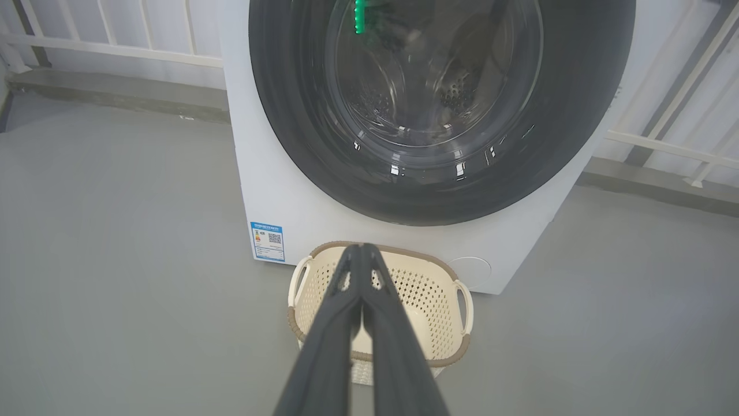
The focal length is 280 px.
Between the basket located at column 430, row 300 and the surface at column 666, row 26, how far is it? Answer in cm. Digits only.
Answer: 53.9
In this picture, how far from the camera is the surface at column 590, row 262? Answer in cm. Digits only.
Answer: 80.9
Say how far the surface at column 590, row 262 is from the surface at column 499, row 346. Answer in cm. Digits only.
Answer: 48.4
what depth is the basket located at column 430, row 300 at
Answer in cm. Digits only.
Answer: 56.1
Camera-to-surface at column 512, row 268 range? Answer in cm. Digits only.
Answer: 58.1
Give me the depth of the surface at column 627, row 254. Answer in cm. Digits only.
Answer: 86.8
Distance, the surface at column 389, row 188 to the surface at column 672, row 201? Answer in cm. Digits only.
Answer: 160.0
